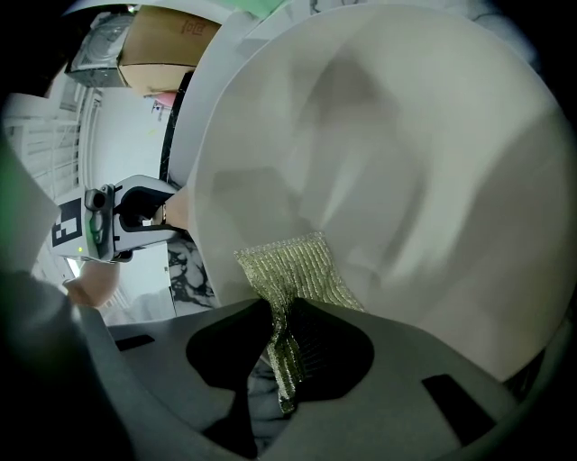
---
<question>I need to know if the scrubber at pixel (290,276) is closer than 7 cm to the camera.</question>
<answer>Nope</answer>
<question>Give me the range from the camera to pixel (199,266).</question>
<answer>Approximately 14.7 cm</answer>
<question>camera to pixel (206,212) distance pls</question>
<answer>Approximately 12.5 cm</answer>
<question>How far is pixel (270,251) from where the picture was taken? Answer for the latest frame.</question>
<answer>Approximately 11.1 cm</answer>
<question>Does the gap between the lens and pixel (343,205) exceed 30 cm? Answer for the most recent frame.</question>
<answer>Nope</answer>
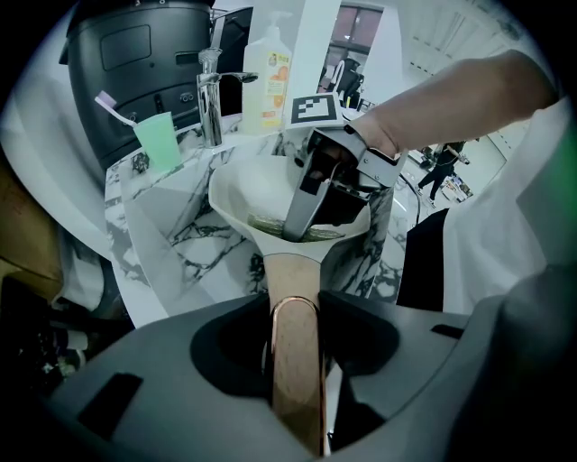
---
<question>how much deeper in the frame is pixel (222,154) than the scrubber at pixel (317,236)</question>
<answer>Approximately 9.0 cm</answer>
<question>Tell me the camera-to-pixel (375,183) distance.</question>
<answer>Approximately 13.9 cm</answer>
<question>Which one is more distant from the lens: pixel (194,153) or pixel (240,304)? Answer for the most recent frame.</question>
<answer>Pixel (194,153)</answer>
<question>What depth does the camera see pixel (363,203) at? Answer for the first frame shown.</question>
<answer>Approximately 12.5 cm</answer>
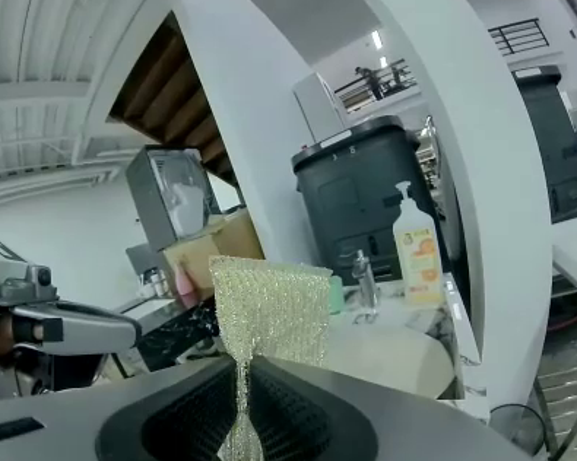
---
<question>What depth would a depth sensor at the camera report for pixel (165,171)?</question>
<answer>Approximately 160.1 cm</answer>
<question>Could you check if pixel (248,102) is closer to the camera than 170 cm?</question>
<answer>Yep</answer>
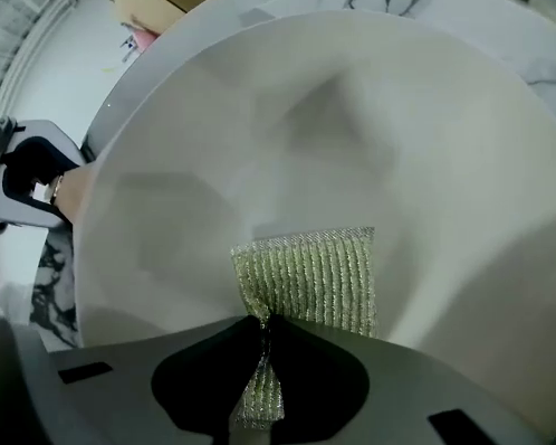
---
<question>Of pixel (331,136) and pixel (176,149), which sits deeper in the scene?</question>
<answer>Pixel (331,136)</answer>
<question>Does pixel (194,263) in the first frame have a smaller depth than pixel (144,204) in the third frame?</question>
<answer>Yep</answer>
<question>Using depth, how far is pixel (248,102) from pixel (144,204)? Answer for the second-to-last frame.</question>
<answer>Approximately 125.0 cm</answer>
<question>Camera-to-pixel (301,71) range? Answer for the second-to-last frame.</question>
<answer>Approximately 254.5 cm</answer>
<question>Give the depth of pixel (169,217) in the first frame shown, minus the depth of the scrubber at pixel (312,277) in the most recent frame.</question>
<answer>2.9 cm</answer>
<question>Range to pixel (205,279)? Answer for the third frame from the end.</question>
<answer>Approximately 22.5 cm</answer>
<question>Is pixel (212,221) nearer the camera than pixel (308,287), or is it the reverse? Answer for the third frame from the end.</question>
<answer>Pixel (308,287)</answer>
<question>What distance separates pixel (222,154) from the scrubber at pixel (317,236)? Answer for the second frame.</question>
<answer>Approximately 25.9 cm</answer>
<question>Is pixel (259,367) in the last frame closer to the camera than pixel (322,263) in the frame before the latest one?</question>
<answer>Yep</answer>
